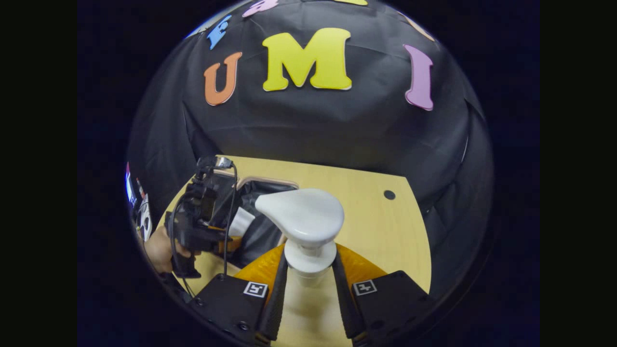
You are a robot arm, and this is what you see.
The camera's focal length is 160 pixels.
**At what distance from the camera does pixel column 250, row 269 appear in centimeters? Answer in JSON.**
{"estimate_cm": 8.3}

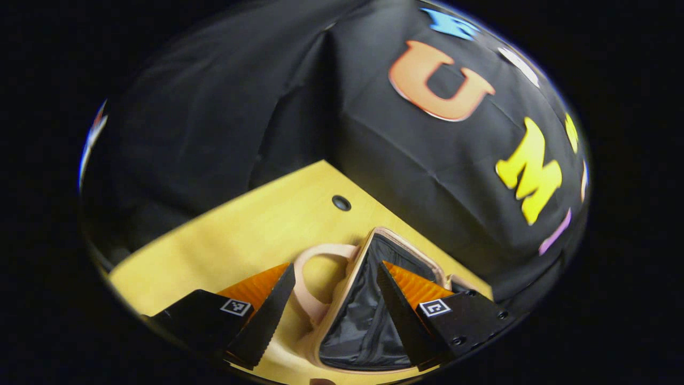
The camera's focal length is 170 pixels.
**At what distance from the camera does pixel column 430, row 133 appear in centimeters? Answer in JSON.**
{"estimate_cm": 37.6}

